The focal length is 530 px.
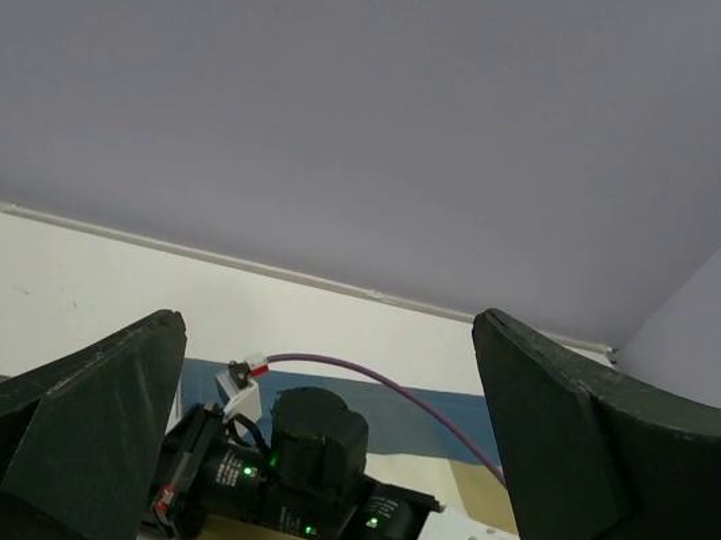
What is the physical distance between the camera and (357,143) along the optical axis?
2.333 ft

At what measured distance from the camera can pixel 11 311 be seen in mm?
547

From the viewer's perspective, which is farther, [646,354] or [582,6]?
[646,354]

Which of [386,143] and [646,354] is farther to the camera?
[646,354]

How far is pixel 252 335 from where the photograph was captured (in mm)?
672

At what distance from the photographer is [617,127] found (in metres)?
0.755

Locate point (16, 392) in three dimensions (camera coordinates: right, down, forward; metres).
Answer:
(-0.058, 0.021, 0.087)

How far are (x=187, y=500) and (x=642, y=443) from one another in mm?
409

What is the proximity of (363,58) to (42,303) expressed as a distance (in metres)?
0.468

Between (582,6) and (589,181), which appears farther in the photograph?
(589,181)

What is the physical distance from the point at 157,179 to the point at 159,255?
0.337ft

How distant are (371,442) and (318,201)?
339 mm

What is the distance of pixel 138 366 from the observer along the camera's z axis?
118 millimetres

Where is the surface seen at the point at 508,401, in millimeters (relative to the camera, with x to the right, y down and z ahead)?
(34, 31, 123)

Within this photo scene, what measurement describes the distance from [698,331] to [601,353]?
0.171 metres

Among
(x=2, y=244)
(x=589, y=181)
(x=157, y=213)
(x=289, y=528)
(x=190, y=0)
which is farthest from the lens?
(x=589, y=181)

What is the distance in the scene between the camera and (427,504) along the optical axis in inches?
16.20

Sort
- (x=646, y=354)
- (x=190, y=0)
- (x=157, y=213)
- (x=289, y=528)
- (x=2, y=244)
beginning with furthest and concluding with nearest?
(x=646, y=354), (x=157, y=213), (x=2, y=244), (x=190, y=0), (x=289, y=528)

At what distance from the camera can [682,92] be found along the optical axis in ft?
2.412

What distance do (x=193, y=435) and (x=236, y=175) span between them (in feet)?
1.256

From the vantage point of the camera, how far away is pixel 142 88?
62.3cm

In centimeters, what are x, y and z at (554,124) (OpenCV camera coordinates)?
(27.2, -20.4, 73.7)

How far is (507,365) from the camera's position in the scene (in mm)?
124
